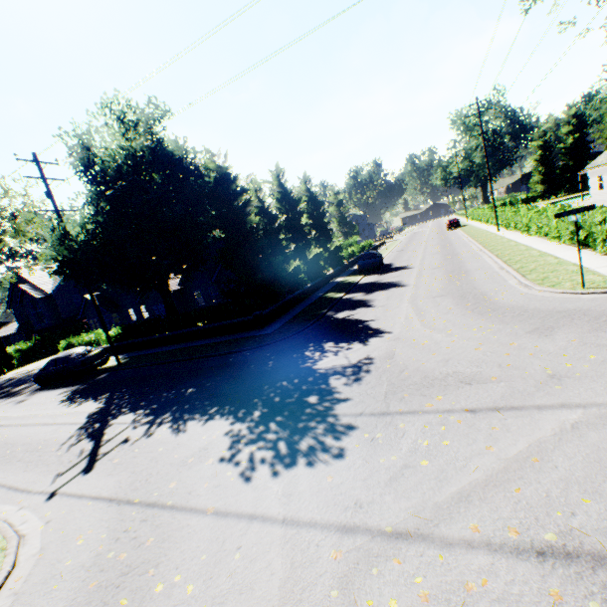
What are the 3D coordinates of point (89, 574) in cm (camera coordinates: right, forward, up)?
(-314, 458, -397)

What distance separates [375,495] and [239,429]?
12.8 ft

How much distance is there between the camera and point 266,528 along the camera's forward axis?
4521mm

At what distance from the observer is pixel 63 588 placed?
176 inches

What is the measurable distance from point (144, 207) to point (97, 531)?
14737 millimetres

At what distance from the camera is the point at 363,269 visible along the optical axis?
27763 millimetres

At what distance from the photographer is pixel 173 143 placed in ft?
67.3

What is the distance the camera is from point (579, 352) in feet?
22.0

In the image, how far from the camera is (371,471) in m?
5.06

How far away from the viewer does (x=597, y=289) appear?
9651 mm

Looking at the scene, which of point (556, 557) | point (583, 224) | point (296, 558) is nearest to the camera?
point (556, 557)

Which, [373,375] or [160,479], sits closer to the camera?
[160,479]

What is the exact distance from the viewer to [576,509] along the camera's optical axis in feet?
11.8

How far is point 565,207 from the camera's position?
1803 centimetres

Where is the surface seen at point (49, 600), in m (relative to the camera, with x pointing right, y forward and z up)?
(-3.53, 4.34, -4.12)

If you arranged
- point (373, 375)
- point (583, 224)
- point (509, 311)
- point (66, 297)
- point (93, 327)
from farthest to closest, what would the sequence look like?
1. point (66, 297)
2. point (93, 327)
3. point (583, 224)
4. point (509, 311)
5. point (373, 375)

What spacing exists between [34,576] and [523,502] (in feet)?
23.4

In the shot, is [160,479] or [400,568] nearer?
[400,568]

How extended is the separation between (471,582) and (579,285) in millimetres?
10788

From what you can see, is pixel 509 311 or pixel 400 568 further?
pixel 509 311

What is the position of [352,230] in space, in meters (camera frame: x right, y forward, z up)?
(11.87, 77.19, 17.62)

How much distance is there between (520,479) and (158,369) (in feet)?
49.4

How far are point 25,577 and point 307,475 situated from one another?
4.62 meters
